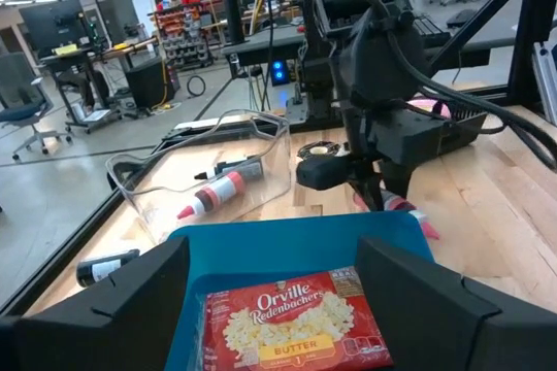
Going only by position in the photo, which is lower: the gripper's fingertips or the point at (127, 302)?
The point at (127, 302)
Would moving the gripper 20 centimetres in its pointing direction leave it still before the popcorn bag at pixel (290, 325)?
No
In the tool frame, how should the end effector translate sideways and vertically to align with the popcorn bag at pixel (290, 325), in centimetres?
3.0 centimetres to the right, then 16.0 centimetres down
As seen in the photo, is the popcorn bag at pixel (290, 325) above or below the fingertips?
Below
